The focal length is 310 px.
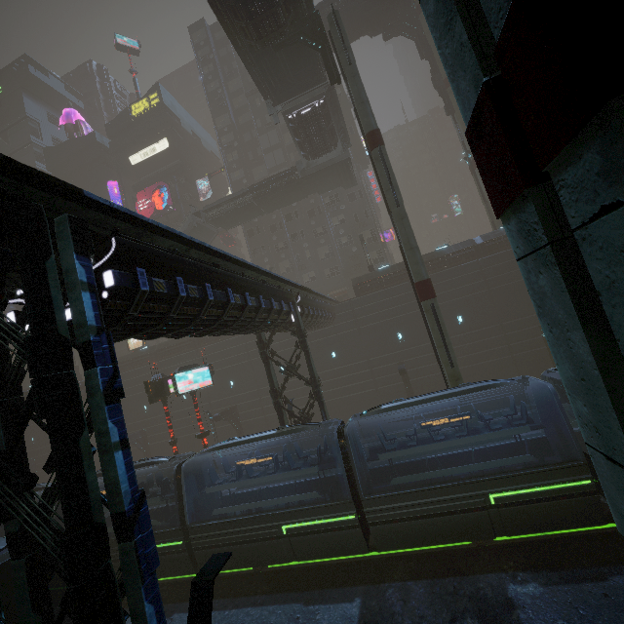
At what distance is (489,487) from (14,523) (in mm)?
13465

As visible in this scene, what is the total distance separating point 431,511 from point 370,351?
18.8 metres

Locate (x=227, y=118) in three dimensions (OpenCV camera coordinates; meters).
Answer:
(-12.61, -28.94, 46.66)

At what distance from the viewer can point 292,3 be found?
63.7 ft

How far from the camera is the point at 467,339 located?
27.8 m

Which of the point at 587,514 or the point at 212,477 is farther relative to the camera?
the point at 212,477

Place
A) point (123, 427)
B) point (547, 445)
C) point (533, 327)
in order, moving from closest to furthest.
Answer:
point (123, 427), point (547, 445), point (533, 327)

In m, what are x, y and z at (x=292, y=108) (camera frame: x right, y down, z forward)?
(-1.71, -18.23, 27.98)

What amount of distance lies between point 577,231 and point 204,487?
18297 mm

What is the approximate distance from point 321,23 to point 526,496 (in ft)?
89.3

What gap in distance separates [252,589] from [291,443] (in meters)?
6.54

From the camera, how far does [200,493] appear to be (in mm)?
15594

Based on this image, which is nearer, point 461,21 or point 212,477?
point 461,21

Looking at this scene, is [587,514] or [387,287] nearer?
[587,514]

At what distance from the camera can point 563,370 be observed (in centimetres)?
320

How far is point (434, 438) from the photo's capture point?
41.2ft

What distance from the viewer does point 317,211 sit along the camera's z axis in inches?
1726

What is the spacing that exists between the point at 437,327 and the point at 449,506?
807cm

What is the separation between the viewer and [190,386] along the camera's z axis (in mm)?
20766

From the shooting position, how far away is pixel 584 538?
1142 cm

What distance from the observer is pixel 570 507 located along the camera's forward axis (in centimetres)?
1072

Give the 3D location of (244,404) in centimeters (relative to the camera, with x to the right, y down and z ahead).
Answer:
(-719, 978, 3312)

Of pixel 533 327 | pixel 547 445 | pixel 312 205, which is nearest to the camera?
pixel 547 445
